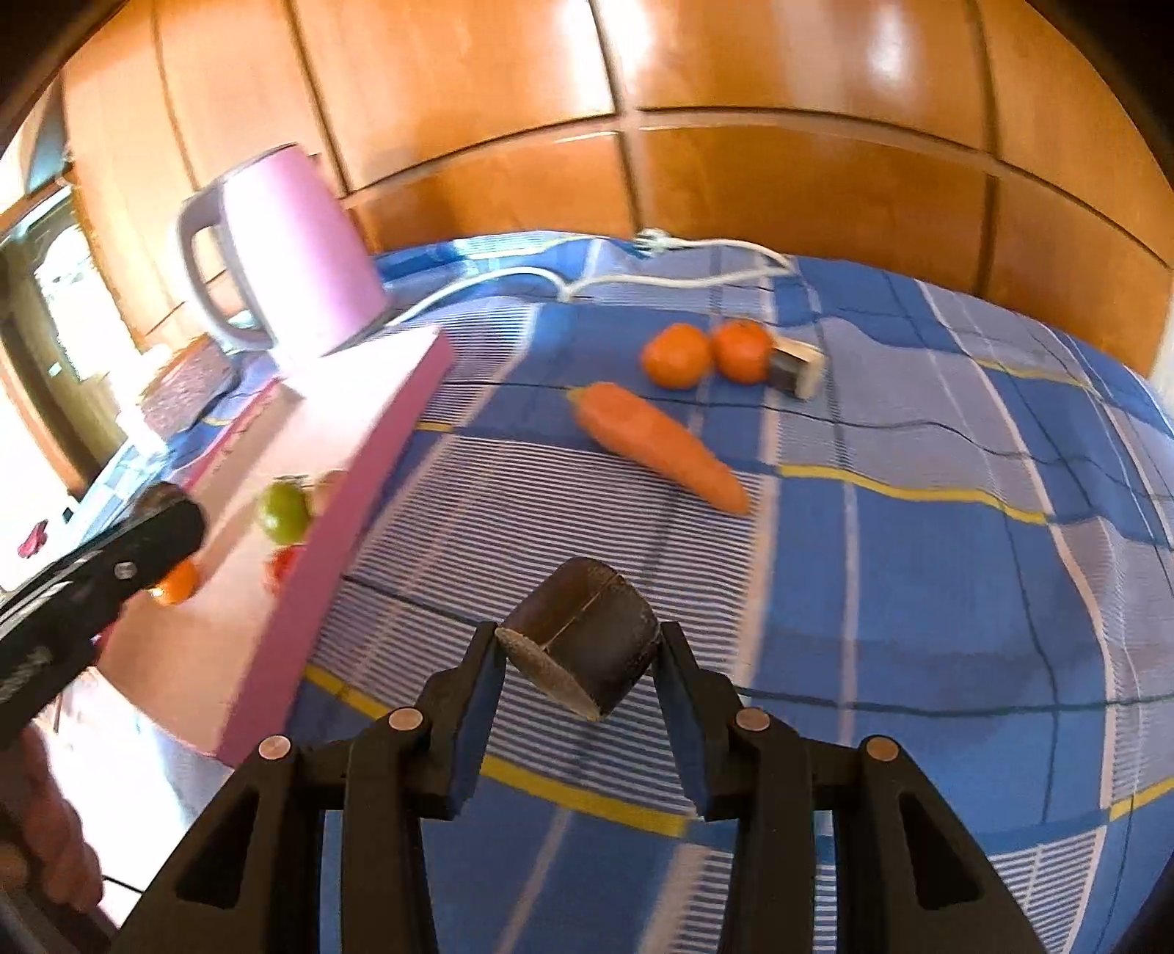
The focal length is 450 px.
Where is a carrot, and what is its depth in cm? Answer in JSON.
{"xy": [609, 412], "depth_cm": 20.3}
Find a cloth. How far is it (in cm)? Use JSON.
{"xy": [947, 571], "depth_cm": 13.8}
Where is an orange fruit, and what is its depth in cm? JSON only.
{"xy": [674, 359], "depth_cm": 23.1}
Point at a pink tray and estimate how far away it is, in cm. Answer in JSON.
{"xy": [213, 667], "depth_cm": 16.1}
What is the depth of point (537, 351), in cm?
29.8
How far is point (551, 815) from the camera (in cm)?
11.2
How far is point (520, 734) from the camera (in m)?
0.131
